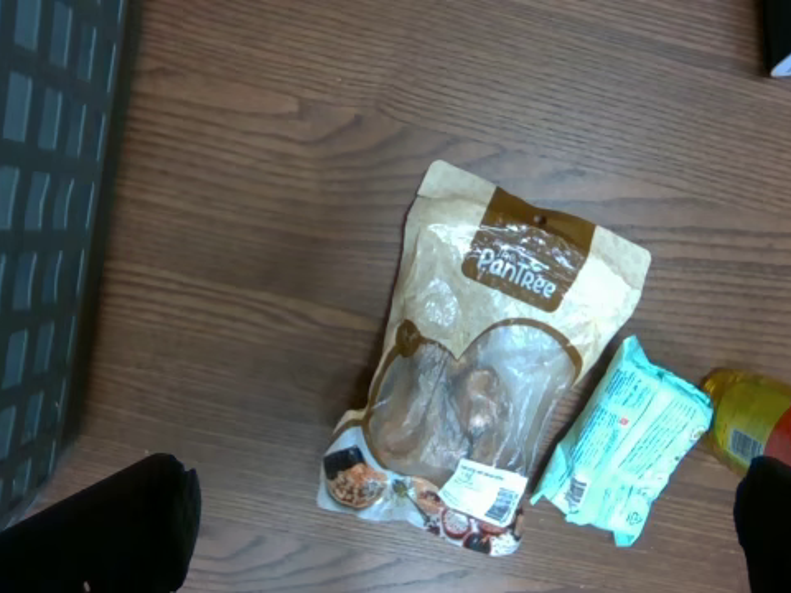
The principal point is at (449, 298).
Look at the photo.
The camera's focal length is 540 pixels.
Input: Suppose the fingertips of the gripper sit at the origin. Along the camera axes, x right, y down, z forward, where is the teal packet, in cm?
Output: (12.2, 4.5, 24.1)
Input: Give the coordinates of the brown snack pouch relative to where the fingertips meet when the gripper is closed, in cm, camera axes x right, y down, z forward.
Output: (4.5, -4.5, 23.6)
